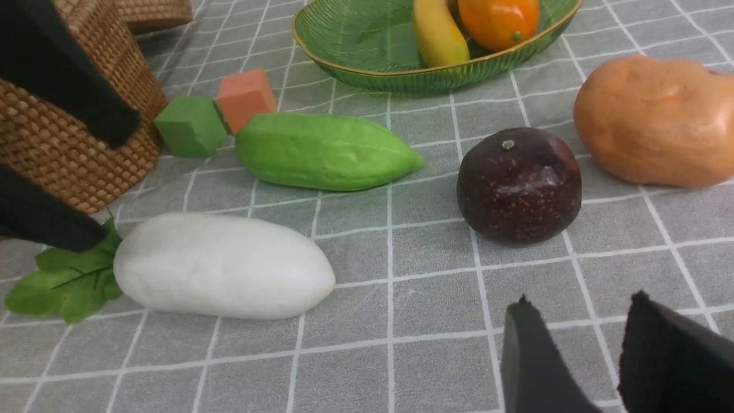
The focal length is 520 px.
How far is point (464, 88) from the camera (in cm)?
40.3
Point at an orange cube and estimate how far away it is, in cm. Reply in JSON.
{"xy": [245, 98], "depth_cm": 40.5}
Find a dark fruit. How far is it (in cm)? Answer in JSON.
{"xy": [518, 182], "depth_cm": 25.3}
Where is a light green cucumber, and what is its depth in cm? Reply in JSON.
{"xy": [330, 152], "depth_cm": 31.5}
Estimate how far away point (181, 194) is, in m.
0.381
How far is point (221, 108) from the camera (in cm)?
41.2
